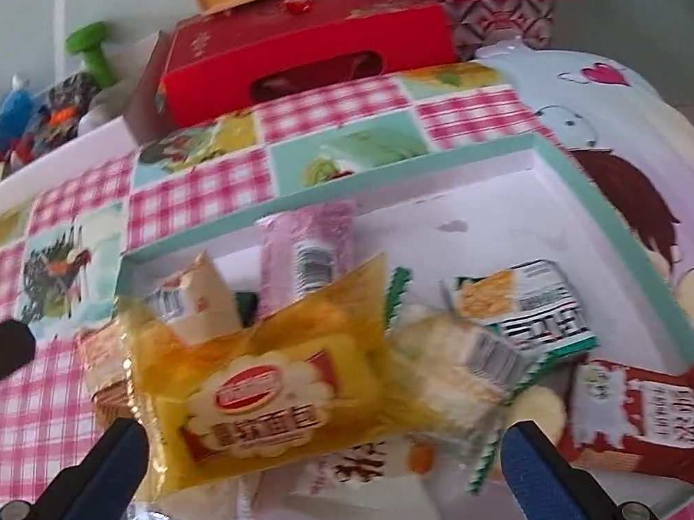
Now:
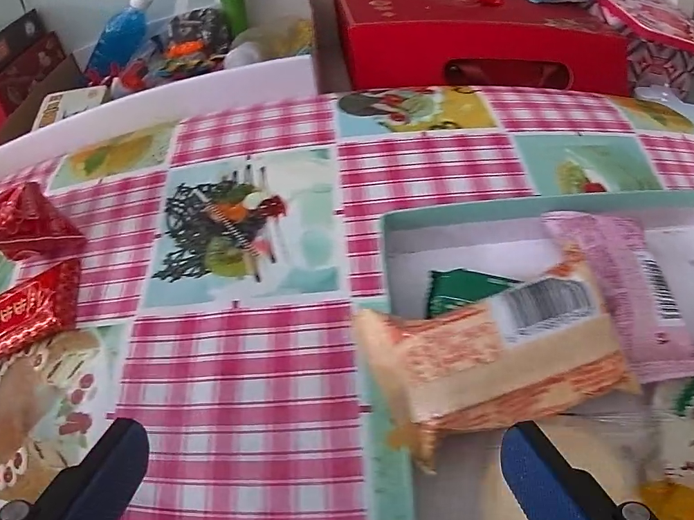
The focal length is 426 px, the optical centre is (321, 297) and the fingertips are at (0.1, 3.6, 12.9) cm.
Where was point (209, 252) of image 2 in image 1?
[46, 301]
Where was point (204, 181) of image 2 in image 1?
[46, 245]
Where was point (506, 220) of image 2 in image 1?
[228, 233]
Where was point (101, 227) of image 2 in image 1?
out of view
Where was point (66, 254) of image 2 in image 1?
out of view
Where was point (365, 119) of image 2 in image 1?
[154, 167]
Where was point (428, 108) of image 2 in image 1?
[205, 142]
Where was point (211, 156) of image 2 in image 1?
[52, 223]
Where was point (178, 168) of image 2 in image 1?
[32, 237]
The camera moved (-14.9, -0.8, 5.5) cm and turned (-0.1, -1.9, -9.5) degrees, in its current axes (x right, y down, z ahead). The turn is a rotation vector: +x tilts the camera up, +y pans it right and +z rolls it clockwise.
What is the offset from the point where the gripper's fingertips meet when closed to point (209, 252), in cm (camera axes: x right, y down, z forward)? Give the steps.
Match in image 1: (46, 301)
Lens distortion: too large to triangulate
Depth ≈ 25.5 cm
Right of the camera = (x - centre x) · depth / focal length = (209 - 321) · 25.5 / 426 = -6.7 cm
Down from the camera = (y - centre y) · depth / focal length = (252 - 297) · 25.5 / 426 = -2.7 cm
From the fingertips = (right, down, depth) - fingertips = (-6.7, -2.7, 25.5) - (0.1, 3.6, 12.9) = (-6.8, -6.3, 12.6) cm
If I closed now, would that point be between the fingertips? no
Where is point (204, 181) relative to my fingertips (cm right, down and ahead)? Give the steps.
Match in image 1: (46, 245)
Lens distortion: too large to triangulate
Depth ≈ 28.4 cm
Right of the camera ≈ -8.2 cm
Down from the camera ≈ -8.2 cm
From the fingertips = (right, down, depth) - fingertips = (-8.2, -8.2, 28.4) - (0.1, 3.6, 12.9) = (-8.3, -11.8, 15.5) cm
If I closed now, would that point be between the fingertips? no
